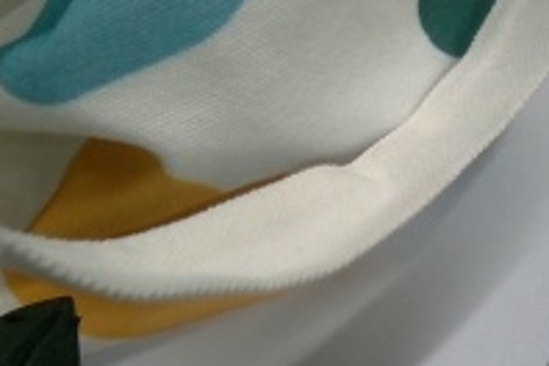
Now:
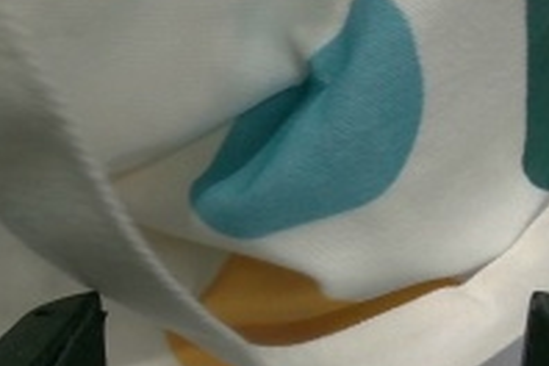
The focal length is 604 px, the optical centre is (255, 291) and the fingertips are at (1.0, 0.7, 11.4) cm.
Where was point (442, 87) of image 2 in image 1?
out of view
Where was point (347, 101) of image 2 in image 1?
out of view
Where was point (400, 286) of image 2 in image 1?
[275, 171]
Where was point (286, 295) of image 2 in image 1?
[130, 187]
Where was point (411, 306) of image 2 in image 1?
[278, 186]
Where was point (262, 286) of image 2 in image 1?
[105, 181]
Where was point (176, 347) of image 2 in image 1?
[14, 283]
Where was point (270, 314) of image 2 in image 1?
[116, 218]
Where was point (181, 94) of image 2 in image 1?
out of view
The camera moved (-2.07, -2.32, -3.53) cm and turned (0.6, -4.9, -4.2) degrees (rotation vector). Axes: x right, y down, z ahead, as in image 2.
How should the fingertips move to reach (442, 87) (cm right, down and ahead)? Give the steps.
Same point in image 1: out of view, so can't triangulate
Depth ~ 14.1 cm
Right of the camera = (x - centre x) * depth / focal length = (442 - 255) * 14.1 / 604 = 4.4 cm
Down from the camera = (y - centre y) * depth / focal length = (87 - 291) * 14.1 / 604 = -4.8 cm
Offset = (right, down, depth) - fingertips = (4.4, -4.8, 14.1) - (1.0, 0.7, 11.4) = (3.4, -5.5, 2.7) cm
Between the fingers? no
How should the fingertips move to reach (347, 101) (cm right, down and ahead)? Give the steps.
Same point in image 1: out of view, so can't triangulate
Depth ~ 12.8 cm
Right of the camera = (x - centre x) * depth / focal length = (347 - 255) * 12.8 / 604 = 1.9 cm
Down from the camera = (y - centre y) * depth / focal length = (101 - 291) * 12.8 / 604 = -4.0 cm
Offset = (right, down, depth) - fingertips = (1.9, -4.0, 12.8) - (1.0, 0.7, 11.4) = (0.9, -4.7, 1.4) cm
Between the fingers? no
